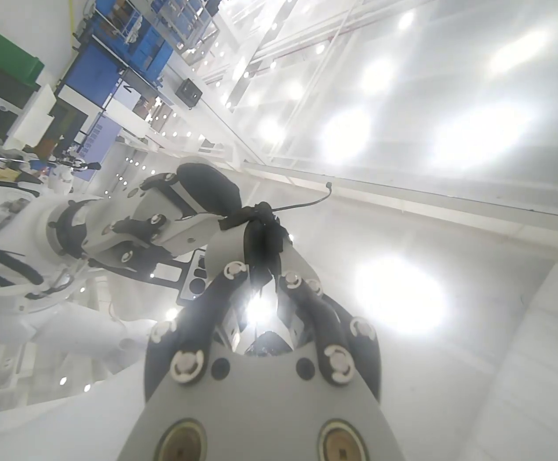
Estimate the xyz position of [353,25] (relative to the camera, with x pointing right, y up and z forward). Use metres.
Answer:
(1.459, 4.059, 3.960)

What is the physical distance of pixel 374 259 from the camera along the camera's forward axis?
2.360 meters

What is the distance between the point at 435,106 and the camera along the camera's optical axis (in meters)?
2.496

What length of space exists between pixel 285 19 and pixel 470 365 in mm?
7474

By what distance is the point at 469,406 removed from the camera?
1510 millimetres

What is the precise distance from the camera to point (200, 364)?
59 millimetres

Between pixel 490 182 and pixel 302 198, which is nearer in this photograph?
pixel 490 182

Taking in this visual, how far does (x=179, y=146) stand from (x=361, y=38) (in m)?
5.019

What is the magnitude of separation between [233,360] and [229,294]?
0.027m

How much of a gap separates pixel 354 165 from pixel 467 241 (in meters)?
1.478

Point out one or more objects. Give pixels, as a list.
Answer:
- zip tie (304, 204)

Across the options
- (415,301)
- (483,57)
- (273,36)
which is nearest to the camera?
(415,301)

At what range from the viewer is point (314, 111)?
364.6cm

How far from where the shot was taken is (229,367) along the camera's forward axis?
0.205 feet

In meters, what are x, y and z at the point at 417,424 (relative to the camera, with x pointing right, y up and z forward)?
(1.044, -1.471, 1.574)

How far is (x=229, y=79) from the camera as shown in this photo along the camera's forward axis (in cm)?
521.8

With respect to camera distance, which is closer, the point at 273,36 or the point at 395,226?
the point at 395,226

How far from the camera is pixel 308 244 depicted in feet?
9.867
